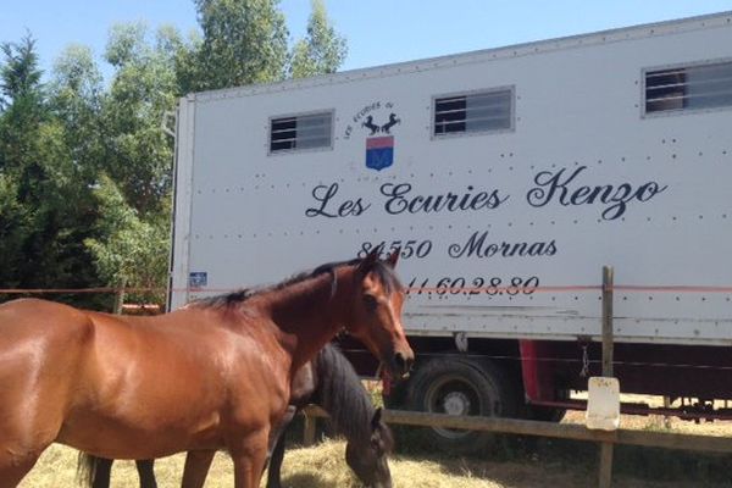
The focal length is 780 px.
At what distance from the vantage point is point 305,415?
7980 millimetres

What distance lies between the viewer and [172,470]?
688cm

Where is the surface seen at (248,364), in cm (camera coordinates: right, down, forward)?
(-61, 62, 404)

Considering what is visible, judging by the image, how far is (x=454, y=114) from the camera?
757cm

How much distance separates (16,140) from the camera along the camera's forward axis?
75.8 feet

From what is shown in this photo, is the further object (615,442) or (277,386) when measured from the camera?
(615,442)

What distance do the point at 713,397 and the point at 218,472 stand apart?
4.40 metres

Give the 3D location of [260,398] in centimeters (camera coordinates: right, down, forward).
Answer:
(-54, 79, 400)

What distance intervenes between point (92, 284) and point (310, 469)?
15242 millimetres

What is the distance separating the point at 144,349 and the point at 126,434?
1.29 feet

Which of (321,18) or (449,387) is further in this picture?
(321,18)

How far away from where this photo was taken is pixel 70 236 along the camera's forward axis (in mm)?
20797

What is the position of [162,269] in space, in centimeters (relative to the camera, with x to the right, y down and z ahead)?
(-446, 55, 1712)

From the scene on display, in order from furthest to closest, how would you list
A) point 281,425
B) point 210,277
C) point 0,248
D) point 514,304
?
point 0,248 → point 210,277 → point 514,304 → point 281,425

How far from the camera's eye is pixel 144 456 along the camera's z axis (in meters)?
3.76

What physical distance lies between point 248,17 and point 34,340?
56.0 feet

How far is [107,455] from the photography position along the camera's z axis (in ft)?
12.0

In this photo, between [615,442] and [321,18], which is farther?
[321,18]

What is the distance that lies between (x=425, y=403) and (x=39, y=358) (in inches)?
196

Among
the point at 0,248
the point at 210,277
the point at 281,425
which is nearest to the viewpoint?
the point at 281,425

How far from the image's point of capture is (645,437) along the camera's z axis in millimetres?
6277

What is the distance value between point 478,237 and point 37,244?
52.2ft

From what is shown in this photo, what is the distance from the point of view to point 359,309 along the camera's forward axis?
14.1 feet
